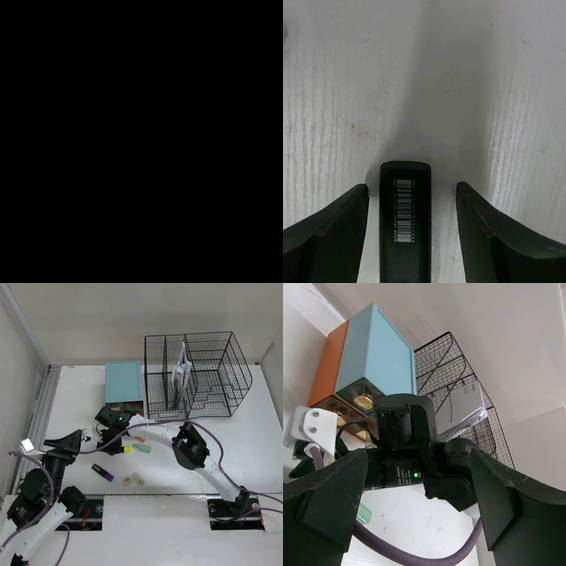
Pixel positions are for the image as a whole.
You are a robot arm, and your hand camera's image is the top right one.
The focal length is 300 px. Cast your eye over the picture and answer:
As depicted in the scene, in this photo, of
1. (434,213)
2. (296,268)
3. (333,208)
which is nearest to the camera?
(296,268)

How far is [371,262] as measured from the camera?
0.166 m

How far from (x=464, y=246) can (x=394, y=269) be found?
49 millimetres

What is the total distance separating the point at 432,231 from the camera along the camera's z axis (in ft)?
0.519

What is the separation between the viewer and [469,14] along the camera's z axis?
0.125 metres

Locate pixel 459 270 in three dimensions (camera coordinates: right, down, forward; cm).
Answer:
(1.9, 7.2, 16.5)

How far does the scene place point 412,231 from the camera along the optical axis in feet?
0.472

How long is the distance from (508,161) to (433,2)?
7.8 cm

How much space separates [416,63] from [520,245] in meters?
0.088

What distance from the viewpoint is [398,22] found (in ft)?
0.418

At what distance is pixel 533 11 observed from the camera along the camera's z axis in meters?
0.124

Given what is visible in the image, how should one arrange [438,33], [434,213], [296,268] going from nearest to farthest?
[296,268], [438,33], [434,213]

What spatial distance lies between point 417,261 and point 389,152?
0.055m

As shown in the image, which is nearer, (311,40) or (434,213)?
(311,40)

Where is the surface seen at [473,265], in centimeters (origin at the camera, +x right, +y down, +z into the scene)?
(1.6, 4.0, 9.7)

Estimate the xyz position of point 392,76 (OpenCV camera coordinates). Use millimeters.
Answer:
(-14, -29, 134)

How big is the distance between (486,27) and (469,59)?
14 millimetres

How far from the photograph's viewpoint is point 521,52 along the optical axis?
129 millimetres

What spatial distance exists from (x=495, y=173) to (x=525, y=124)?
0.028 meters

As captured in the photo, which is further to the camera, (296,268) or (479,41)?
(479,41)

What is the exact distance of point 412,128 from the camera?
5.56 inches

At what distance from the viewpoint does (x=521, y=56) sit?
0.130 meters
